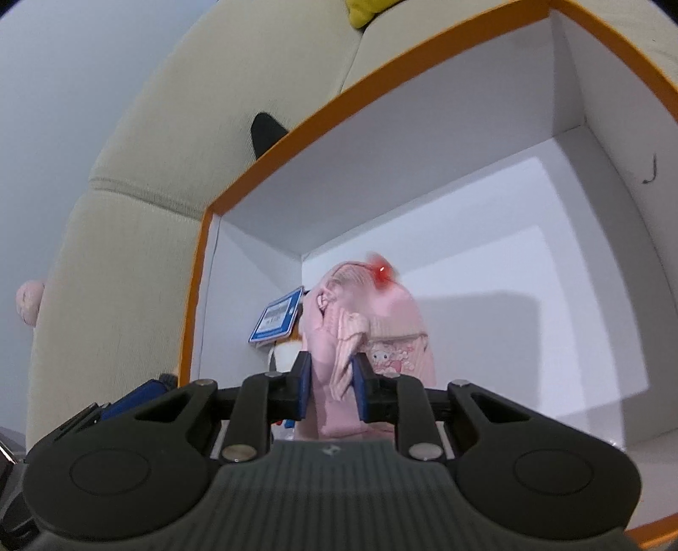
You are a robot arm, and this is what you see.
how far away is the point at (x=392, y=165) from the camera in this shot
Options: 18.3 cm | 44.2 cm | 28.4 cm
18.3 cm
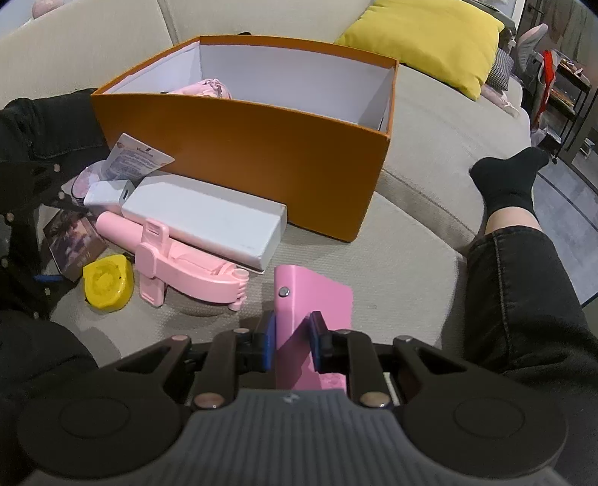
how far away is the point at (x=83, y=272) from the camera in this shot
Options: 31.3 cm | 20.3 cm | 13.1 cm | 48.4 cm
20.3 cm
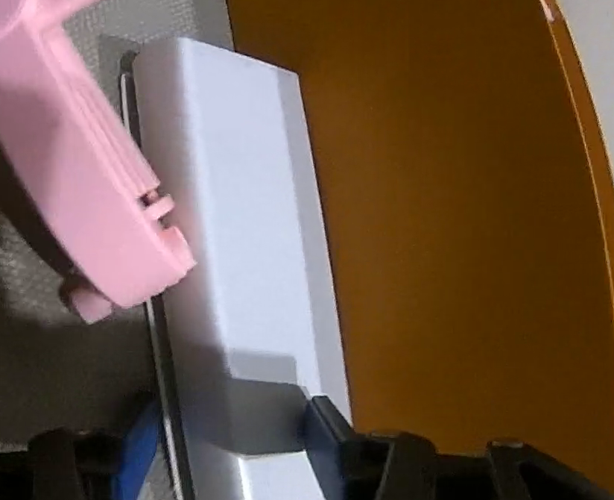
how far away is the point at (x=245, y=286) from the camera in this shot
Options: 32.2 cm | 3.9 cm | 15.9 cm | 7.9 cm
15.9 cm
